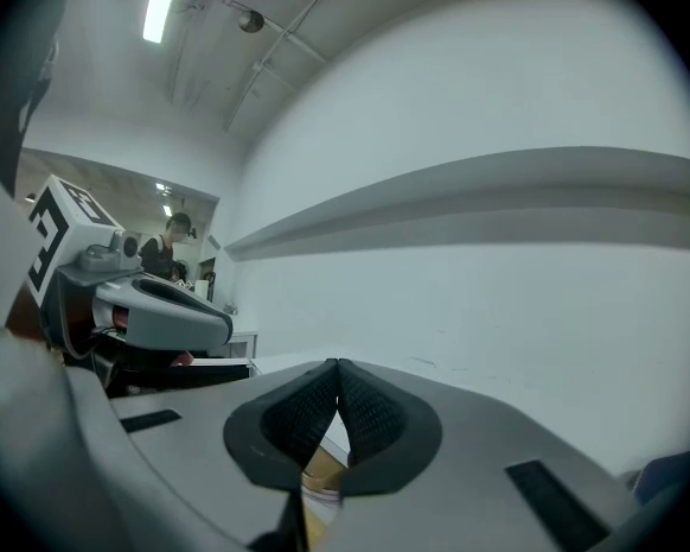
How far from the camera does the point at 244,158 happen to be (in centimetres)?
214.7

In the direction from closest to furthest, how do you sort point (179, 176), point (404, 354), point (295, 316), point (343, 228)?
point (404, 354) → point (343, 228) → point (295, 316) → point (179, 176)

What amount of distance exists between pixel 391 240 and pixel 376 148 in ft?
1.015

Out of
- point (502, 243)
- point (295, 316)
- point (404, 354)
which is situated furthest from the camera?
point (295, 316)

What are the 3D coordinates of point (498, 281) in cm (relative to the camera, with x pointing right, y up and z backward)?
(38.2, -1.7, -37.3)

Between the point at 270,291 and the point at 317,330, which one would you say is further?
the point at 270,291

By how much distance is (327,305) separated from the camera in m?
0.763

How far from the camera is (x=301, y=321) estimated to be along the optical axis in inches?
34.49

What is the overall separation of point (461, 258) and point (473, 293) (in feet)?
0.328

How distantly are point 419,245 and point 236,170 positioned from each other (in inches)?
107.73

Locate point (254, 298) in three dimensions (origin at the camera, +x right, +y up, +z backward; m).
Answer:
(-0.731, -0.186, -1.346)

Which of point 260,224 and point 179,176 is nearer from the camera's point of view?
point 260,224

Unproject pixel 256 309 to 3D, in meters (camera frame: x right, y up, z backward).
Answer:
(-0.680, -0.261, -1.286)

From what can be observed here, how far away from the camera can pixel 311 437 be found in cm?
7.3

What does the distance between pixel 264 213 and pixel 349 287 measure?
0.793 metres

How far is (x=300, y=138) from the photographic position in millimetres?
953

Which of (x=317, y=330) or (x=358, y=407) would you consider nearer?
(x=358, y=407)

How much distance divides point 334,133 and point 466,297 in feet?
2.768

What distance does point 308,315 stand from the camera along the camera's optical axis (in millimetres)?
844

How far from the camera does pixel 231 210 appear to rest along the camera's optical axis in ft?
6.716

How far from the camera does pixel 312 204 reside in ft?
2.262

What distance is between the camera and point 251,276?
1451mm

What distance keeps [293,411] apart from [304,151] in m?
1.122
